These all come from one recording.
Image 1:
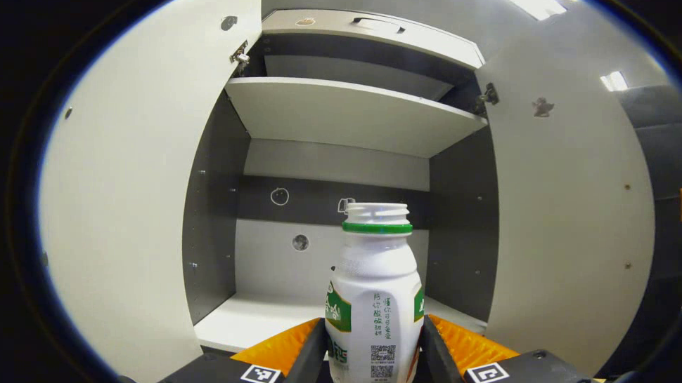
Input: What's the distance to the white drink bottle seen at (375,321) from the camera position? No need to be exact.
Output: 9cm
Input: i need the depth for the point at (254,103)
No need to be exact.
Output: 39cm
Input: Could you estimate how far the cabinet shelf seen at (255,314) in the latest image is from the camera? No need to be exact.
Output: 36cm
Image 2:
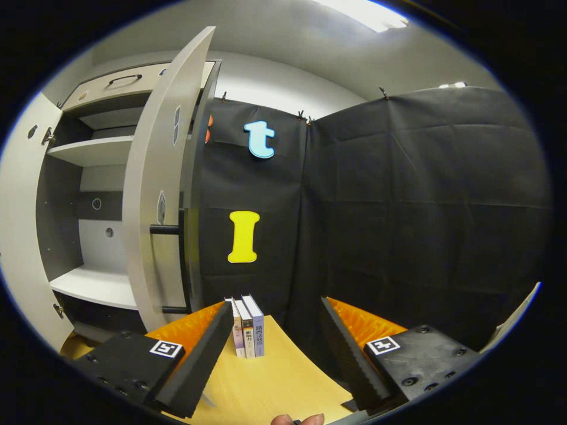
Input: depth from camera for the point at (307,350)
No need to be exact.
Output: 100cm
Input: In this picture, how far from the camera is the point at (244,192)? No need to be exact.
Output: 109cm
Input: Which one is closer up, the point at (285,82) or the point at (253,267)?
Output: the point at (253,267)
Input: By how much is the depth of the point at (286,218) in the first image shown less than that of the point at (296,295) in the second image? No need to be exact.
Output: 66cm
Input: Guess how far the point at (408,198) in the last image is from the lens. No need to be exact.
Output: 70cm
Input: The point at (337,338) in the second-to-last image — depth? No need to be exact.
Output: 10cm
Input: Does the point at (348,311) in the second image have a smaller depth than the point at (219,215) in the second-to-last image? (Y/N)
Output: Y
